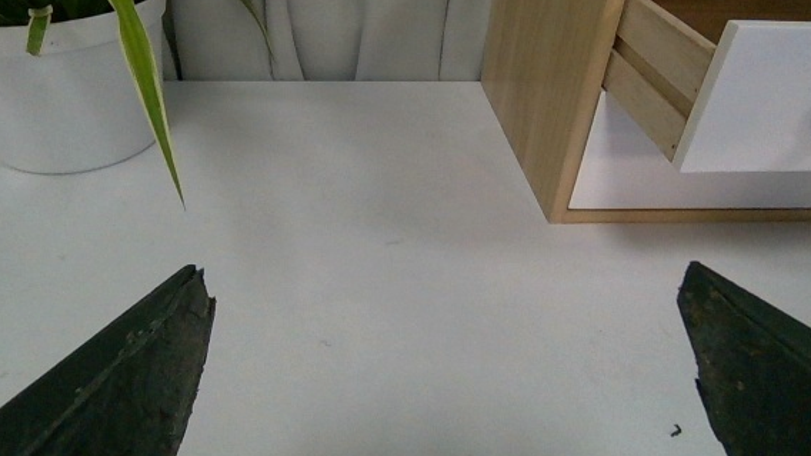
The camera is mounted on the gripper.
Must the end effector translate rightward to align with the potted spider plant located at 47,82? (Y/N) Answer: N.
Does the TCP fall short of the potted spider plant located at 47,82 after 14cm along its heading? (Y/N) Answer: Y.
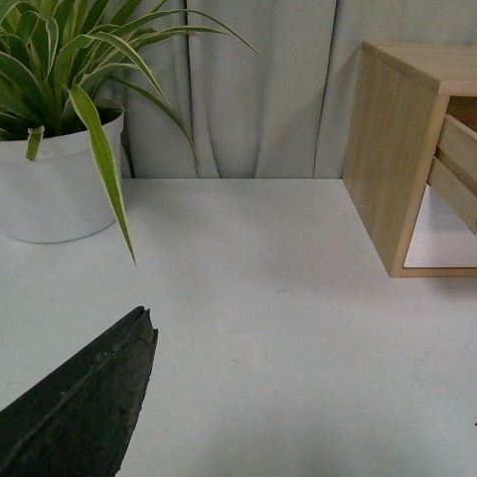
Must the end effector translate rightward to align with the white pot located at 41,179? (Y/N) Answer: N.
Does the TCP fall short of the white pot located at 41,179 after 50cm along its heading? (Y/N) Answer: N.
